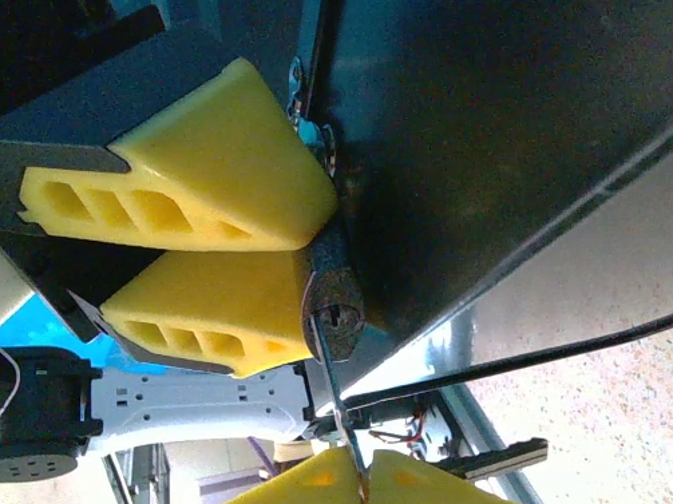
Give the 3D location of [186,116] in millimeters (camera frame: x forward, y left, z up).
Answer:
(100, 28, 25)

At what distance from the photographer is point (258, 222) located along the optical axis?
98mm

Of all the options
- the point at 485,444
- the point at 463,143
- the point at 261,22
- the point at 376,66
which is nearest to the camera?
the point at 463,143

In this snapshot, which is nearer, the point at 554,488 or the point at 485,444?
the point at 554,488

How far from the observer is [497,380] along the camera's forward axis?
416 mm

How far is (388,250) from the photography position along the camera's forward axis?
0.343 feet

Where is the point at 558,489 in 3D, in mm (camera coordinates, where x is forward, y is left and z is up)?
(345, -154, -165)

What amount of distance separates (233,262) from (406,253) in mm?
60

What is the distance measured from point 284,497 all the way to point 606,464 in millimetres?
295

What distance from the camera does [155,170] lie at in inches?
3.74

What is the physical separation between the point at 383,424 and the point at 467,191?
1.772 ft

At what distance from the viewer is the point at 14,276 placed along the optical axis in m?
0.159

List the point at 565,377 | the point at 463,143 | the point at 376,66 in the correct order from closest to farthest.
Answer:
the point at 463,143
the point at 376,66
the point at 565,377

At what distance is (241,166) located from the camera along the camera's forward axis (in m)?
0.100

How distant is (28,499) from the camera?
4.048 meters

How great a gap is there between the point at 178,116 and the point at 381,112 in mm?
37

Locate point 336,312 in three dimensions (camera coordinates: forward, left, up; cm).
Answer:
(10.6, 0.0, -1.2)

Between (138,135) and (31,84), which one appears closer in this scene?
(138,135)

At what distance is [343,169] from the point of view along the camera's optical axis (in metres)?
0.123

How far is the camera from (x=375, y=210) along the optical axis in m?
0.108

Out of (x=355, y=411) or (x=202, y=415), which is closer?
(x=202, y=415)

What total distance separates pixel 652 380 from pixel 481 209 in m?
0.247

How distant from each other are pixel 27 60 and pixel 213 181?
6.8cm
